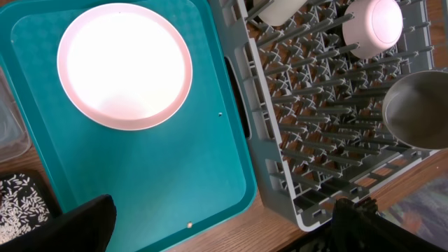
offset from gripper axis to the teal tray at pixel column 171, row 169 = left 8.9 cm, then down 16.3 cm
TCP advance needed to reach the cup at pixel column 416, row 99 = 28.7 cm
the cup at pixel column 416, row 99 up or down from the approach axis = down
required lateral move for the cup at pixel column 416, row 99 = right
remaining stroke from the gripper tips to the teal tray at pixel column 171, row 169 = 24.5 cm
